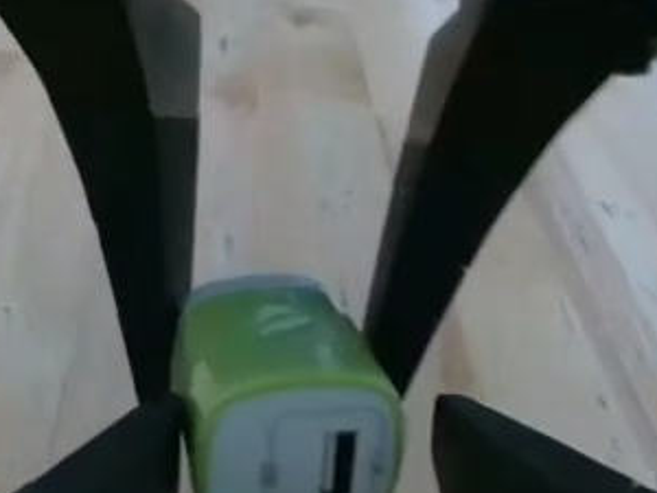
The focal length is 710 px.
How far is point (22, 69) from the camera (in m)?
0.27
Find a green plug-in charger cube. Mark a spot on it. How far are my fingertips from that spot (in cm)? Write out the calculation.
Where the fingertips would meet: pixel (306, 419), depth ≈ 11.0 cm
Green plug-in charger cube: pixel (279, 408), depth ≈ 8.6 cm
Forward = object depth - fingertip depth = 8.6 - 11.0 = -2.4 cm
Right of the fingertips ≈ -0.5 cm
Down from the fingertips ≈ -0.5 cm
Distance = √(forward² + right² + down²) = √((-2.4)² + (-0.5)² + (-0.5)²) = 2.5 cm
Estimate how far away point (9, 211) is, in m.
0.21
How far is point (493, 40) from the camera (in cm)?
8.4
